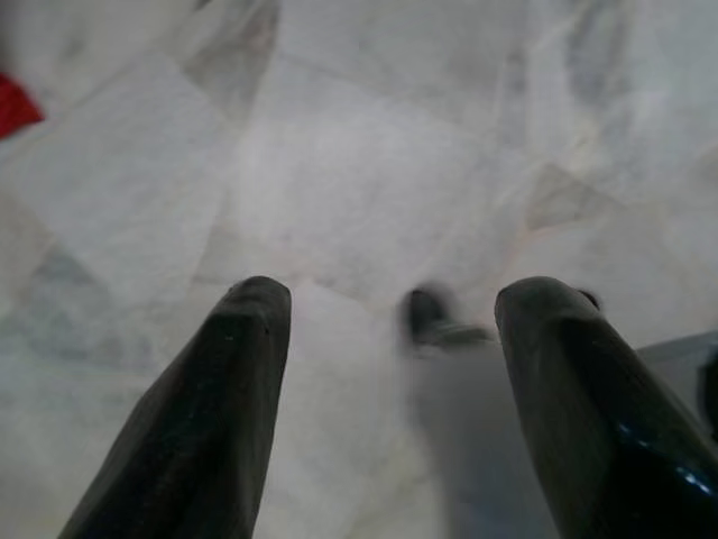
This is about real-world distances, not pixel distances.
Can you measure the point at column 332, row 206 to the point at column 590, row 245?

Approximately 0.361 m.

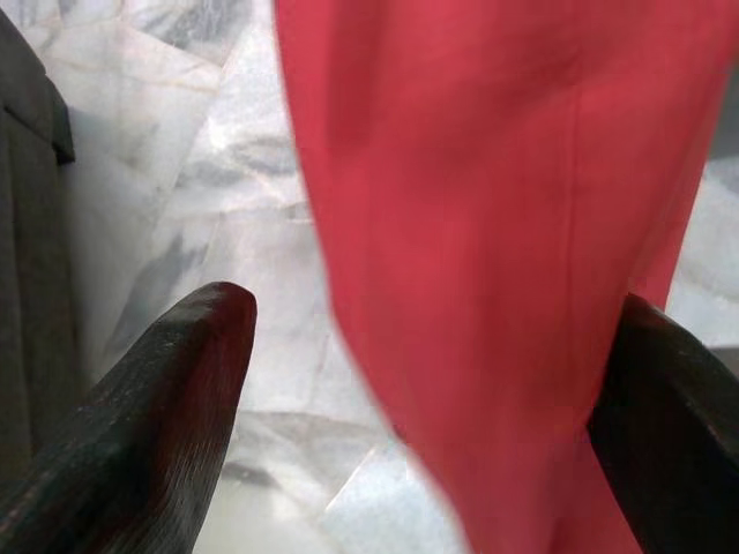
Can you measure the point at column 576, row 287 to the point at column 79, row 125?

Approximately 1.062 m.

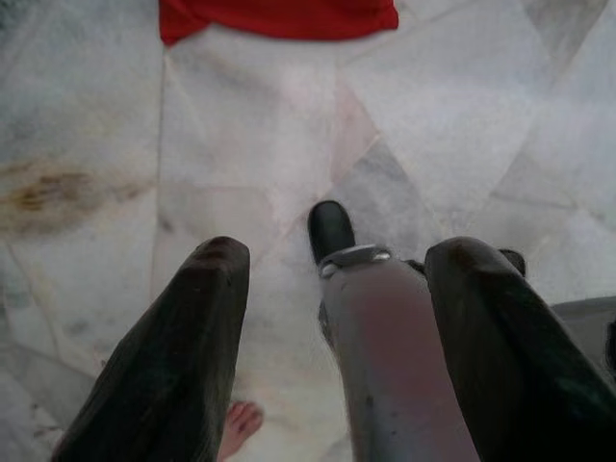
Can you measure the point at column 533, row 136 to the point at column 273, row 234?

Approximately 0.441 m.

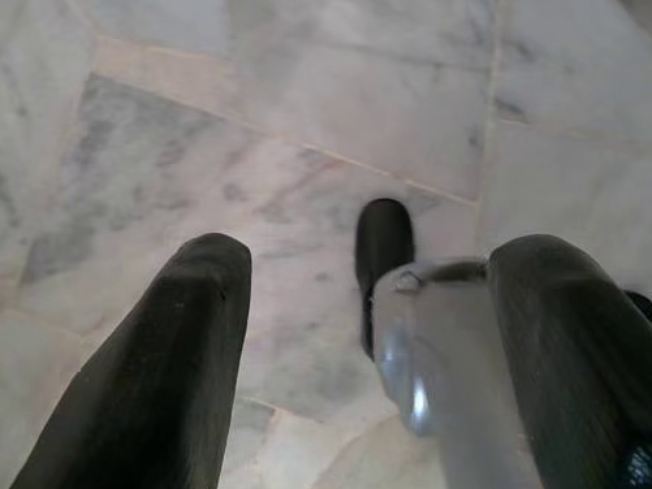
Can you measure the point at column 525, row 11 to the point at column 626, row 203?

Approximately 0.258 m.

